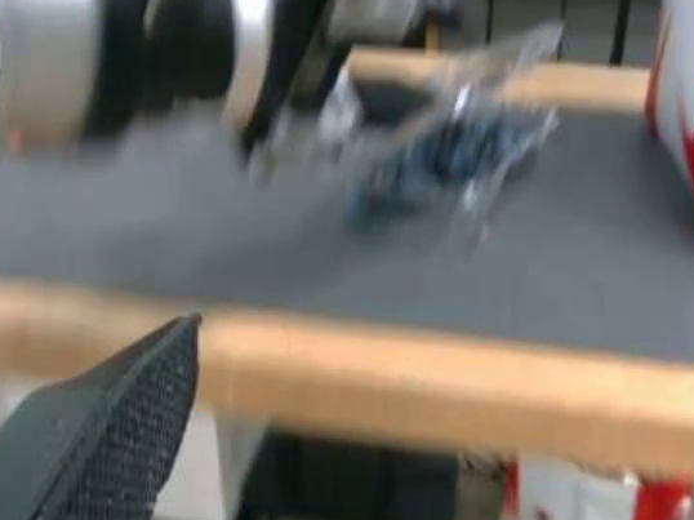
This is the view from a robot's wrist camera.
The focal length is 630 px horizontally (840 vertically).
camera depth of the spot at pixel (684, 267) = 32.7 centimeters
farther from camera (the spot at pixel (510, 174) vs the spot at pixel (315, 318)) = the spot at pixel (510, 174)
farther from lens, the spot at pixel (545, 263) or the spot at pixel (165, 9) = the spot at pixel (545, 263)
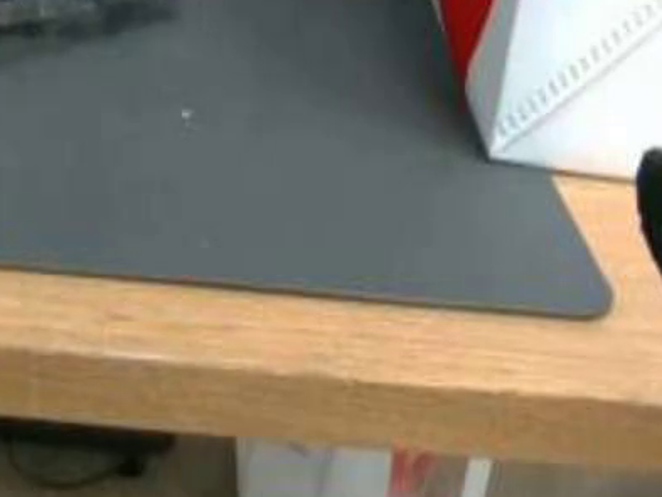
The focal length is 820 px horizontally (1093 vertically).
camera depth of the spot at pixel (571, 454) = 28.0 centimeters
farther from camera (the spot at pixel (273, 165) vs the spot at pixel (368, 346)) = the spot at pixel (273, 165)
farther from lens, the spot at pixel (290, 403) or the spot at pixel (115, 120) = the spot at pixel (115, 120)
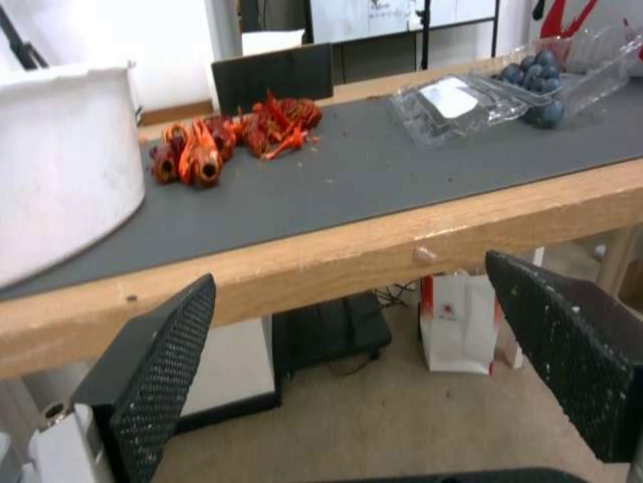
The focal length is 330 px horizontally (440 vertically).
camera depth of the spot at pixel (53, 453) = 6.0 centimeters
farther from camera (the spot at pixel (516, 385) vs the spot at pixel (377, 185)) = the spot at pixel (516, 385)
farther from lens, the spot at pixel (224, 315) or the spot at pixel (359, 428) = the spot at pixel (359, 428)
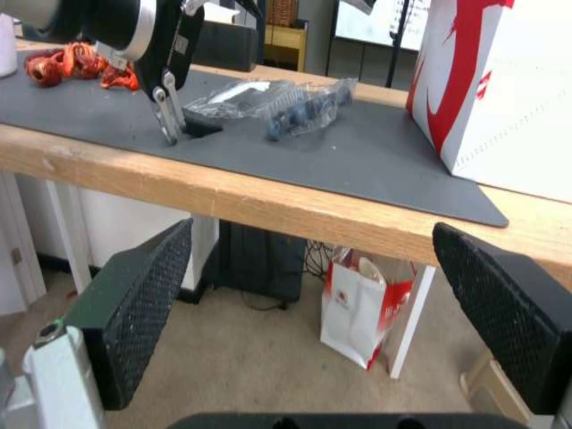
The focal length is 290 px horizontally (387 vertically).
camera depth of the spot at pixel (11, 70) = 41.3 centimeters
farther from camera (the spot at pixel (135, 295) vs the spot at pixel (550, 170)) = the spot at pixel (550, 170)
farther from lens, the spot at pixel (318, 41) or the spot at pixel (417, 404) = the spot at pixel (318, 41)
